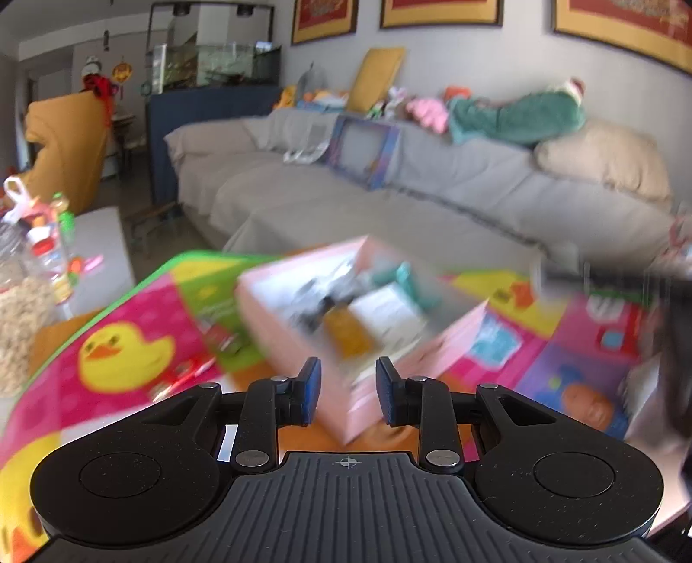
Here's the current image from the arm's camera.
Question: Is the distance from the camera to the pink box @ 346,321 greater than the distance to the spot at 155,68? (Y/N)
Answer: N

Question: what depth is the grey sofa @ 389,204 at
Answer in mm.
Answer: Close to 1040 mm.

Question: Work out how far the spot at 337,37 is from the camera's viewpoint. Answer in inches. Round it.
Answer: Close to 61 in.

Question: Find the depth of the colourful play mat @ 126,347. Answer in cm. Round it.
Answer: Approximately 31 cm.

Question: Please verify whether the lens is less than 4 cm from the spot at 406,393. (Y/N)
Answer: N

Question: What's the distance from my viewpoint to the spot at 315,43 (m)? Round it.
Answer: I'd estimate 1.70 m.

